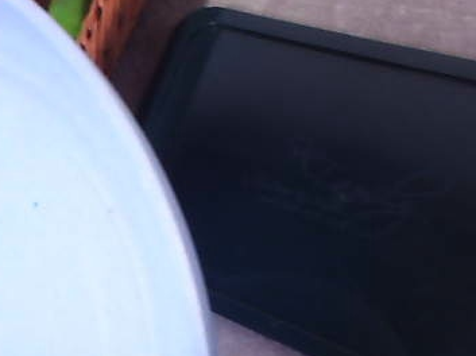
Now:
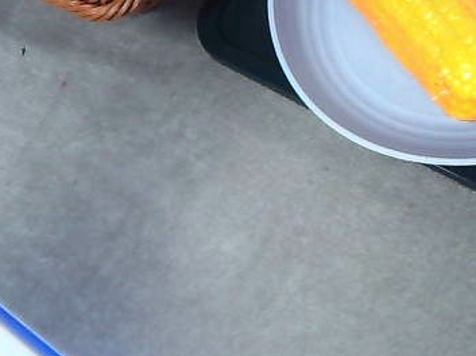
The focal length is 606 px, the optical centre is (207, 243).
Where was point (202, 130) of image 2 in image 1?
hidden
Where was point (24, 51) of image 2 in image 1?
out of view
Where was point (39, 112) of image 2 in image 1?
out of view
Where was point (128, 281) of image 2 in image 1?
out of view
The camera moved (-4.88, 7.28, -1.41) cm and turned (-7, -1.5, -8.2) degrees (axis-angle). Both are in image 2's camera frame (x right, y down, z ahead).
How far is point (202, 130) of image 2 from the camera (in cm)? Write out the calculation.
Match in image 1: hidden, so can't triangulate
Estimated depth ≈ 35.8 cm
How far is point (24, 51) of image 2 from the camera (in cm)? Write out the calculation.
Match in image 1: out of view, so can't triangulate
Estimated depth ≈ 41.7 cm
